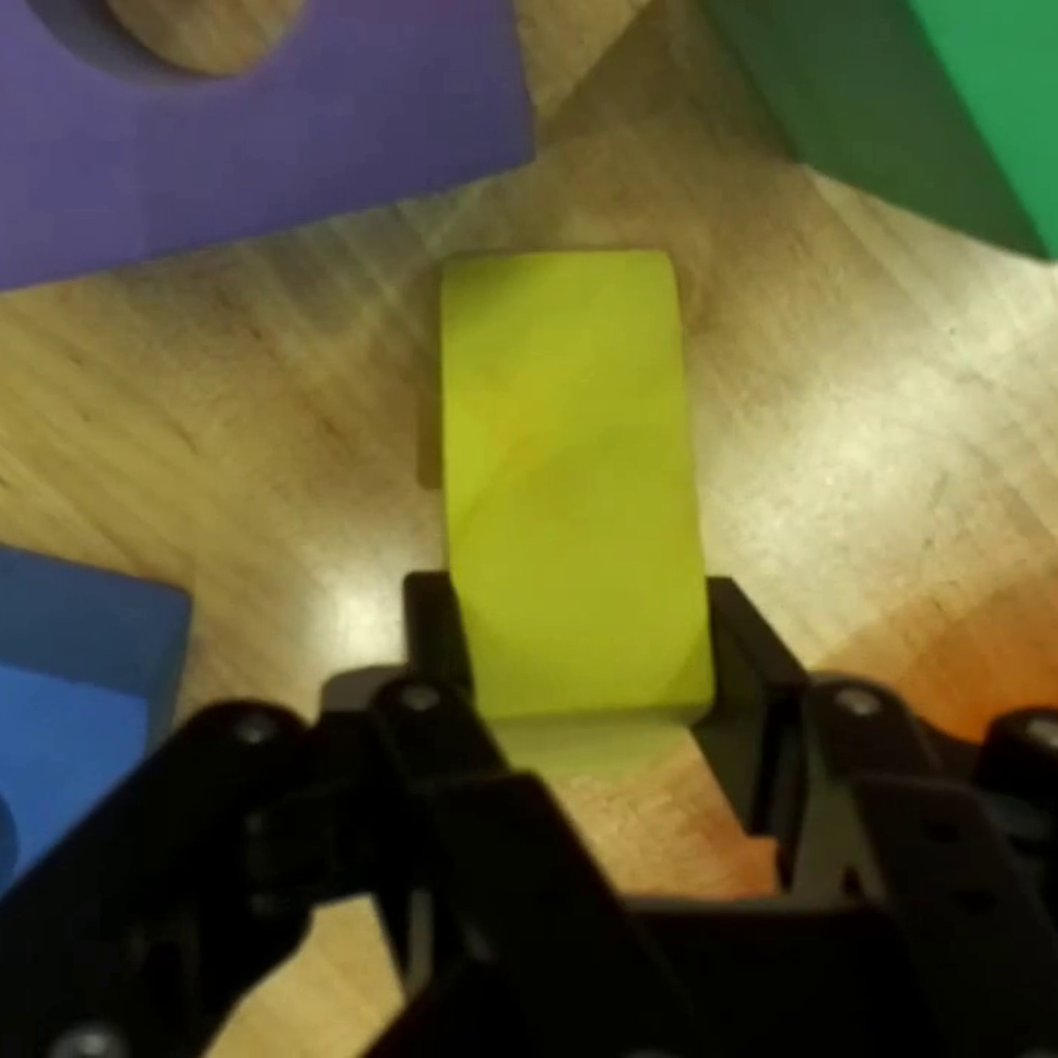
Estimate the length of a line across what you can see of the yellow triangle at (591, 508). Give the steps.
Actual size ≈ 3.7 cm
Edges: (445, 521), (697, 499)
Size in pixels = √((697 − 445)² + (521 − 499)²) = 253 px
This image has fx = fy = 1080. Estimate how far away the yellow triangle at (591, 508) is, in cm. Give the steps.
Depth = focal length × actual size ÷ size in pixels = 1080 × 3.7 ÷ 253 = 15.8 cm
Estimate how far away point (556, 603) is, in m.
0.155
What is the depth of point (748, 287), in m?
0.177
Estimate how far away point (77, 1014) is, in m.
0.080
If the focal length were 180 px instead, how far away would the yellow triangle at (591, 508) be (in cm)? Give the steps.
Depth = focal length × actual size ÷ size in pixels = 180 × 3.7 ÷ 253 = 2.6 cm
